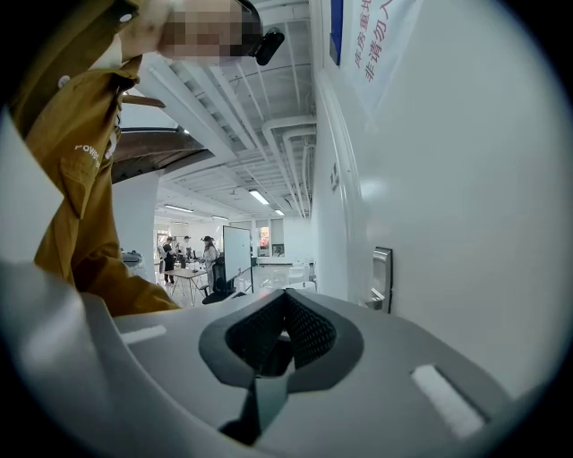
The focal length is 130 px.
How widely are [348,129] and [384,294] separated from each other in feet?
1.665

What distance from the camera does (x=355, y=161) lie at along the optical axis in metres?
0.383

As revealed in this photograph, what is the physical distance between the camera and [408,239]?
0.179m

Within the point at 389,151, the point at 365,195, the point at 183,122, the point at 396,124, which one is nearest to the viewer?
the point at 396,124

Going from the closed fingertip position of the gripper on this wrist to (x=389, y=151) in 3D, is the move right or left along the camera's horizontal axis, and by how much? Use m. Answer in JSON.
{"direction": "right", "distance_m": 0.204}

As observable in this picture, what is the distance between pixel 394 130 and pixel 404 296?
29.5cm

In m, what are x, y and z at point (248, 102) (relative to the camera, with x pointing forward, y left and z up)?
(1.027, 0.381, 1.213)

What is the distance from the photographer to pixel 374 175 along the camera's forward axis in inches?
11.00

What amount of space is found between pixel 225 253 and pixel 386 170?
214.6 centimetres

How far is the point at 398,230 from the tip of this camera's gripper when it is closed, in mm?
237

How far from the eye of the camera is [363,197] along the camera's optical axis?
35.4 centimetres

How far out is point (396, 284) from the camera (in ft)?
0.672

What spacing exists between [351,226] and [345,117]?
15.82 inches

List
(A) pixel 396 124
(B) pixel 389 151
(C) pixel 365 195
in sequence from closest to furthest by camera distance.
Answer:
(A) pixel 396 124 → (B) pixel 389 151 → (C) pixel 365 195

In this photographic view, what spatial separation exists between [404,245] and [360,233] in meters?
0.205

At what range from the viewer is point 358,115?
0.292 metres

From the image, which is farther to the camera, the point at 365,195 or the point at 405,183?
the point at 365,195

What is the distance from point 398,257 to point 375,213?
0.415 ft

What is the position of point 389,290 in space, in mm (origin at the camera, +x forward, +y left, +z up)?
(219, -207, -131)

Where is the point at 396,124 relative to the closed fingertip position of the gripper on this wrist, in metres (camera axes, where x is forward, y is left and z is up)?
(0.056, -0.195, 0.228)

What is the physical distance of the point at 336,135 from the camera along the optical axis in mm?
505

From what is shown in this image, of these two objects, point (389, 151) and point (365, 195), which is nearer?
point (389, 151)

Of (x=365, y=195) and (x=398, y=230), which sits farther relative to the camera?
(x=365, y=195)

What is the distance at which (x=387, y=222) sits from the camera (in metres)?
0.245

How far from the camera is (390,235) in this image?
23.4 cm

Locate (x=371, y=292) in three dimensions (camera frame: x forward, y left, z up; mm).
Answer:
(303, -222, -176)
